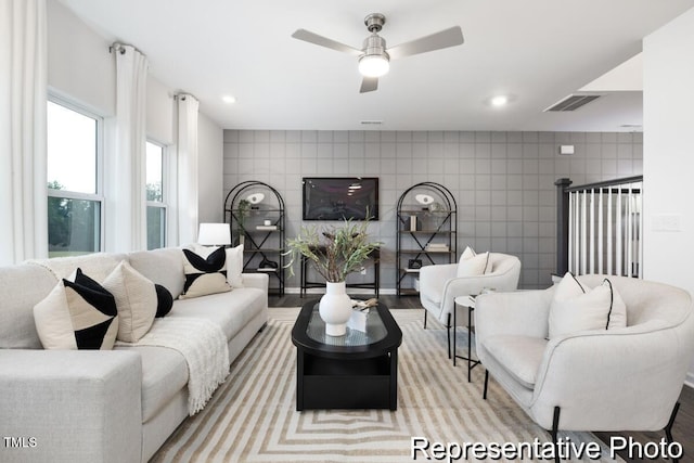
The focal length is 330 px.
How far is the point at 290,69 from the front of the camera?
321cm

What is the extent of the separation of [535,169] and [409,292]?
2794 mm

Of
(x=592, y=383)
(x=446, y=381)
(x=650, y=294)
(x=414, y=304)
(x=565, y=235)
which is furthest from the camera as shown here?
(x=414, y=304)

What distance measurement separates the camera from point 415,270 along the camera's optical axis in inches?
195

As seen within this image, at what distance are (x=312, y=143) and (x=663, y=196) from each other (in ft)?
13.7

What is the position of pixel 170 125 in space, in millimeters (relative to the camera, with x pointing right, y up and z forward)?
(-2009, 1211, 3818)

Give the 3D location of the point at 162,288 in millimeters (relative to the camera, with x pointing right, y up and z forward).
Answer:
(-1213, -377, 2197)

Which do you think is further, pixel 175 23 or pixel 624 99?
pixel 624 99

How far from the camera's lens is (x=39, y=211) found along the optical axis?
2.03 meters

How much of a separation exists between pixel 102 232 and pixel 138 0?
1868mm

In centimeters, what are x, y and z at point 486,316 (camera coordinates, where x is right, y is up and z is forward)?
(83, -51, 200)

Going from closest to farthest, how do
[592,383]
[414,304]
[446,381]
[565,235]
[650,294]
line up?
1. [592,383]
2. [650,294]
3. [446,381]
4. [565,235]
5. [414,304]

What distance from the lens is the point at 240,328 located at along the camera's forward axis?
2.53m

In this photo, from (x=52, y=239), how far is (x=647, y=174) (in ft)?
15.1

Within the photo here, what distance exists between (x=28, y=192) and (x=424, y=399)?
2.67 metres

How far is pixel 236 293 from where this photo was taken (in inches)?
116

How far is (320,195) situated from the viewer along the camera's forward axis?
5.24 m

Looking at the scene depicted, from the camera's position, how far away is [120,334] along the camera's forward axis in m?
1.76

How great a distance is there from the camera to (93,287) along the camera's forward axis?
165 centimetres

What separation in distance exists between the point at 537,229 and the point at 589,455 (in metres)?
4.33

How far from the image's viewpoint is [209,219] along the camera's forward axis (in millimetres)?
4828

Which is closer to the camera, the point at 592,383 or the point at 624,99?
the point at 592,383

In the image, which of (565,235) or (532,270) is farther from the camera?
(532,270)
